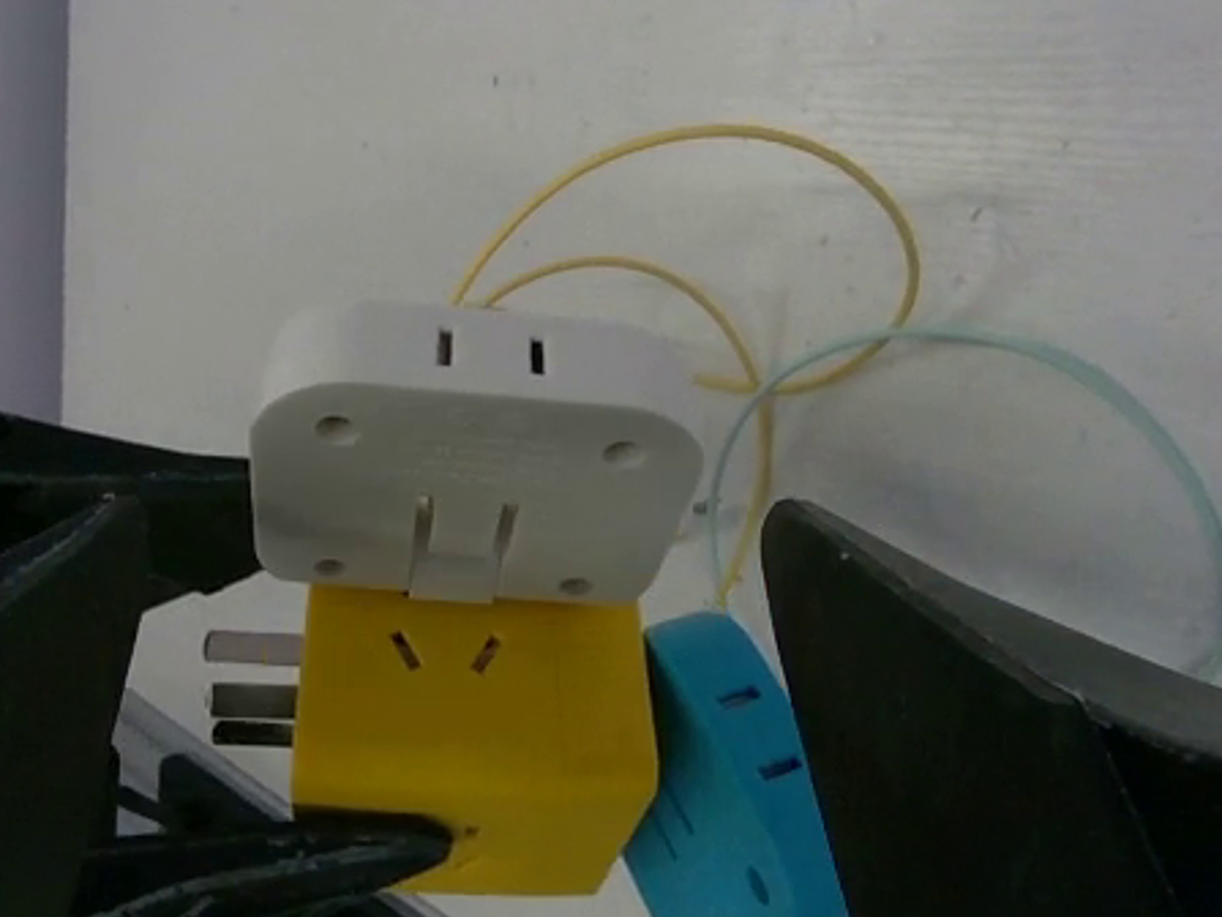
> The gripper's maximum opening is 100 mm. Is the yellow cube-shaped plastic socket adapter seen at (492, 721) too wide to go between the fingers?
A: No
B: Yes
A
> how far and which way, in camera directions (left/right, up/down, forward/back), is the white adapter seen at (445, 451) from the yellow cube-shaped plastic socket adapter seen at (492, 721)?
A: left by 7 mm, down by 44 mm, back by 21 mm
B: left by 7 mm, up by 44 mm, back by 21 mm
B
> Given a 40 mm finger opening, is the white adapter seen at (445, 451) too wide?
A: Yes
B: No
A
